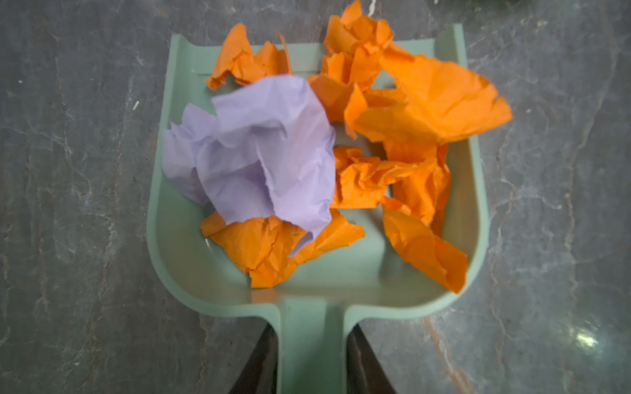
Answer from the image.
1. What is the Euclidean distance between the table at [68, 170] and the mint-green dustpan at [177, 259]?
Around 9.5 centimeters.
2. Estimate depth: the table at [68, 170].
Roughly 12.6 centimeters.
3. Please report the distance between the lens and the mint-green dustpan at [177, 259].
Close to 9.6 centimeters.
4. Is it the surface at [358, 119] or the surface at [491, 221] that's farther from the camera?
Farther: the surface at [491, 221]
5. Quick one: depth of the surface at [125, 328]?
Roughly 12.1 centimeters.
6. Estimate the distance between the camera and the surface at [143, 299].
Close to 12.1 centimeters.
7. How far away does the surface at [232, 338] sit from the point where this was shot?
The camera is 11.8 centimeters from the surface at [232, 338].
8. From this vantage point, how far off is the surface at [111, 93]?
Maybe 12.6 centimeters.
